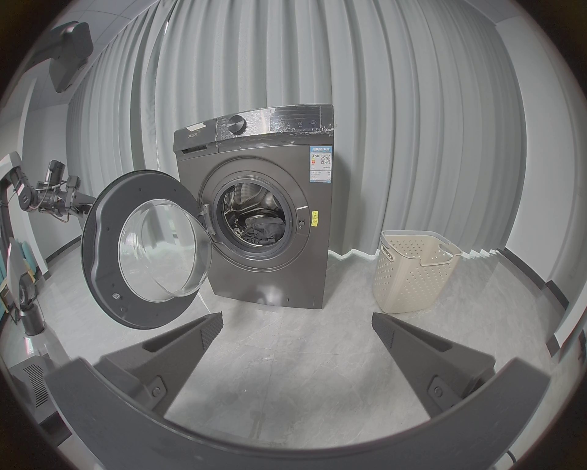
[INFO] farther of the spot at pixel (x=250, y=261) and the spot at pixel (x=290, y=136): The spot at pixel (x=250, y=261)
[INFO] the spot at pixel (x=290, y=136) → the spot at pixel (x=342, y=221) length: 740mm
[INFO] farther from viewpoint the spot at pixel (x=272, y=276) vs the spot at pixel (x=342, y=221): The spot at pixel (x=342, y=221)
[INFO] the spot at pixel (x=169, y=168) depth value: 1015mm
